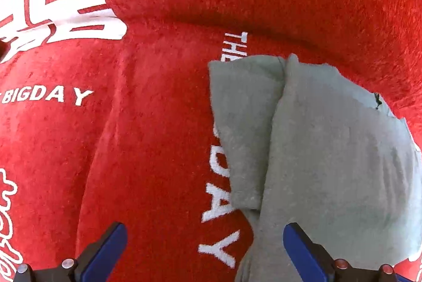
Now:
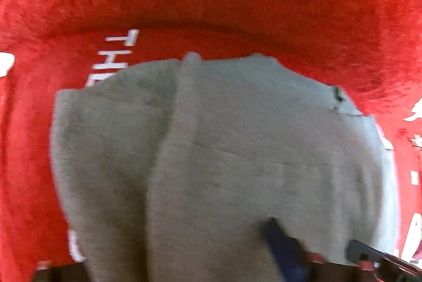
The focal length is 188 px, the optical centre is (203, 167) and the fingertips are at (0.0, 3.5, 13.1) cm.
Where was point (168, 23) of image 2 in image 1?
[266, 32]
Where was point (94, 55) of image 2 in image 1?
[221, 42]
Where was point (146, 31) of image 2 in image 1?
[254, 35]
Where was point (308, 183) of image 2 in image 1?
[363, 149]
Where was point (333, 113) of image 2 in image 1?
[376, 111]
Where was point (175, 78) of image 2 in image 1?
[284, 67]
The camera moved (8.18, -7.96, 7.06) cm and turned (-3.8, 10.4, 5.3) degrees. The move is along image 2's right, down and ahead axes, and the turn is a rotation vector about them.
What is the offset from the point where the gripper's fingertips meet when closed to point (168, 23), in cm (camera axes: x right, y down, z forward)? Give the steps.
In image 1: (266, 32)
Lens distortion: too large to triangulate
Depth by eye ~ 16.3 cm
Right of the camera ~ -4.0 cm
Down from the camera ~ -16.2 cm
From the fingertips = (right, down, depth) - fingertips = (-4.0, -16.2, 16.3) - (0.0, 3.5, 13.1) = (-4.0, -19.7, 3.2) cm
Between the fingers? no
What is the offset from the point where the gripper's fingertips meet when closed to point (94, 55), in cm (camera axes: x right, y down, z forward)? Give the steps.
In image 1: (221, 42)
Lens distortion: too large to triangulate
Depth by eye ~ 14.9 cm
Right of the camera ~ -11.6 cm
Down from the camera ~ -11.9 cm
From the fingertips = (right, down, depth) - fingertips = (-11.6, -11.9, 14.9) - (0.0, 3.5, 13.1) = (-11.6, -15.4, 1.8) cm
Between the fingers? no
